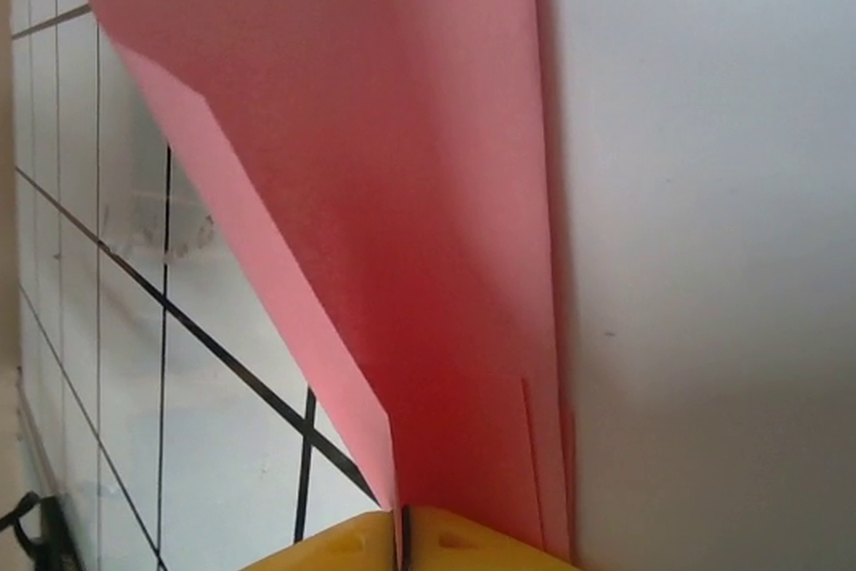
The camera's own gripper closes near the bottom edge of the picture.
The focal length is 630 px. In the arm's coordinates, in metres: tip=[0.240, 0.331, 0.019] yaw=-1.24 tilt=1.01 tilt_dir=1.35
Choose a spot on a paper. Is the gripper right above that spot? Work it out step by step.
Paper: pixel (407, 211)
Spot straight below the gripper: (450, 531)
Gap right in the picture ≈ 0.010 m (measured parallel to the ground, though from here the point appears left of the landing spot)
Gap up in the picture ≈ 0.047 m
Picture right, in the arm's axes = (cos(yaw), sin(yaw)) = (cos(-1.24), sin(-1.24)) = (0.325, -0.946)
Picture up, in the arm's axes = (-sin(yaw), cos(yaw)) = (0.946, 0.325)
Move = gap right × picture right + gap up × picture up = 0.010 × (0.325, -0.946) + 0.047 × (0.946, 0.325) = (0.048, 0.006) m
Target = tip + move = (0.240, 0.331) + (0.048, 0.006) = (0.288, 0.337) m
Length of the move = √(0.048² + 0.006²) = 0.048 m
Lined up (within 0.02 m)? 0.048 ≥ 0.02, so no
